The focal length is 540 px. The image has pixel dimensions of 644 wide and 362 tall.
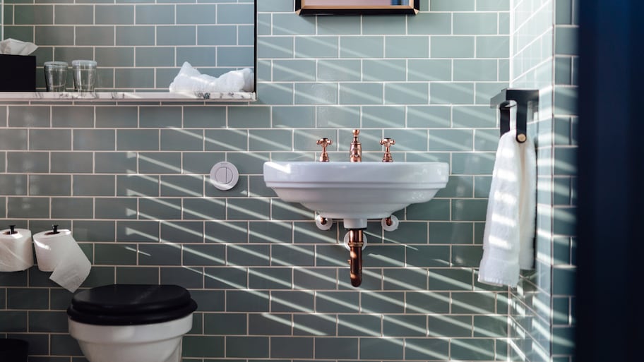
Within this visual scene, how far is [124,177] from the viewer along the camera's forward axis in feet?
7.35

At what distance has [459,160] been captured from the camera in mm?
2197

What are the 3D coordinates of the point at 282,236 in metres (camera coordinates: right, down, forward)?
(-0.16, 0.23, 2.22)

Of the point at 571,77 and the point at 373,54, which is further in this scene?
the point at 373,54

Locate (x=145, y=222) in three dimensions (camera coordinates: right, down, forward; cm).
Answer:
(-73, 17, 224)

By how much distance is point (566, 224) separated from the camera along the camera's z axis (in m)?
1.66

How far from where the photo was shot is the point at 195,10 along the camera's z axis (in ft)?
7.53

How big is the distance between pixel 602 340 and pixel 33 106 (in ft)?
7.43

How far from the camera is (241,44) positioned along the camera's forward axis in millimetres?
2307

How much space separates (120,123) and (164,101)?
0.67 feet

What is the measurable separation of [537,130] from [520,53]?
1.25 feet

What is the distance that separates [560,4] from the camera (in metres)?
1.65

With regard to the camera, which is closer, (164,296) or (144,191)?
(164,296)

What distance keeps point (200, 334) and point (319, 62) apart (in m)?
1.21

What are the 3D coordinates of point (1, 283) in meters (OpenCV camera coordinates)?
(-1.33, 0.42, 2.25)

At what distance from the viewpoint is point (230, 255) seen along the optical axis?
2.23m

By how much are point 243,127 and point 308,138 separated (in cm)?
27

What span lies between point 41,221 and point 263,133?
3.26 ft

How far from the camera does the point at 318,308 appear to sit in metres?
2.22

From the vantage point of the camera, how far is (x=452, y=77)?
2193mm
